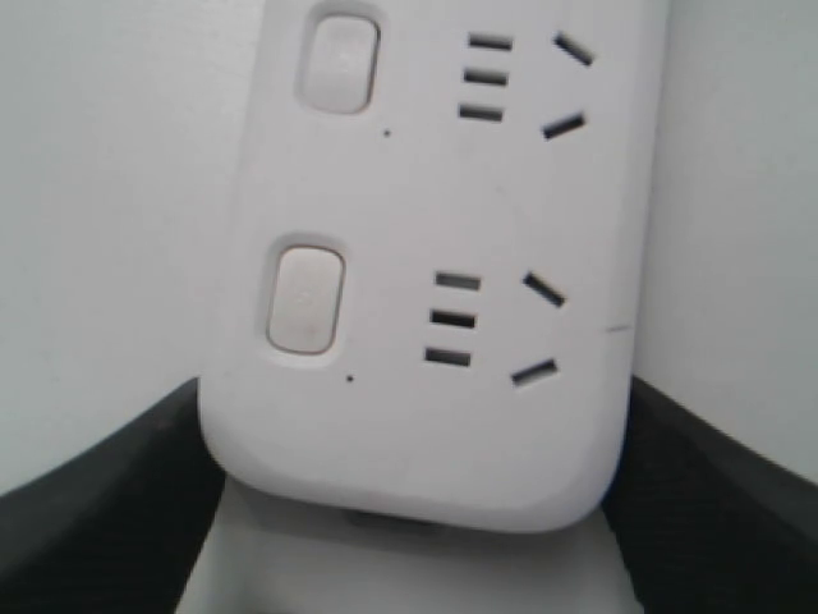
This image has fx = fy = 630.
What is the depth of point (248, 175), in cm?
10.4
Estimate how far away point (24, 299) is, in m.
0.134
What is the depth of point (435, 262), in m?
0.100
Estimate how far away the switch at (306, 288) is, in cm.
10.1
